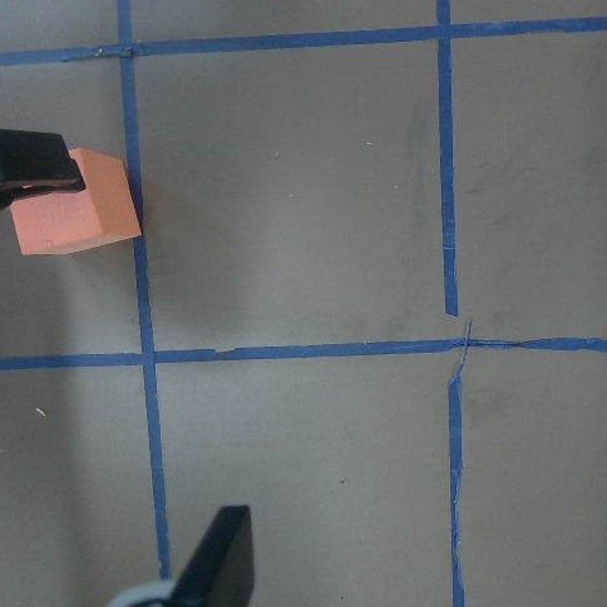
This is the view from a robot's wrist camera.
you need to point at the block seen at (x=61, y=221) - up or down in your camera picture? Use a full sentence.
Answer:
To aim directly at the block seen at (x=61, y=221), the end effector must shift, in its own camera frame, up.
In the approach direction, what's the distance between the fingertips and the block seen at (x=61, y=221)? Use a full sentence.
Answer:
In the gripper's forward direction, the gap from the tips to the block seen at (x=61, y=221) measures 24.7 cm.
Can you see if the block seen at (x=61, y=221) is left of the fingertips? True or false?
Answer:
True.
